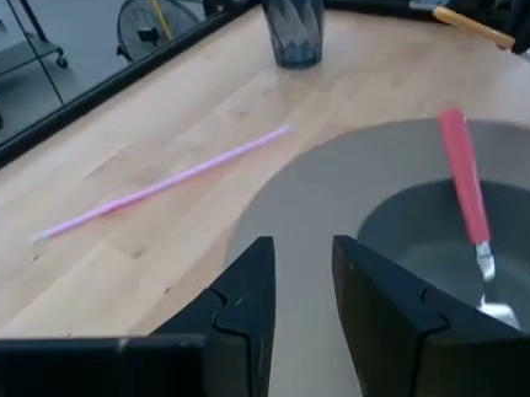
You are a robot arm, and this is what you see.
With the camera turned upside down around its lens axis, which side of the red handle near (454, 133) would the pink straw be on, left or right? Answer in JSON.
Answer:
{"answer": "right"}
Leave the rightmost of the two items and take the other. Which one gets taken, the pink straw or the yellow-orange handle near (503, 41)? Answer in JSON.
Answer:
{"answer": "the pink straw"}
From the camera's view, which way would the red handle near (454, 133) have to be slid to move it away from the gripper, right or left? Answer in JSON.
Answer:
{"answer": "right"}
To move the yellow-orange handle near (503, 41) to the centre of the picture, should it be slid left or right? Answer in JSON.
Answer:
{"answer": "left"}
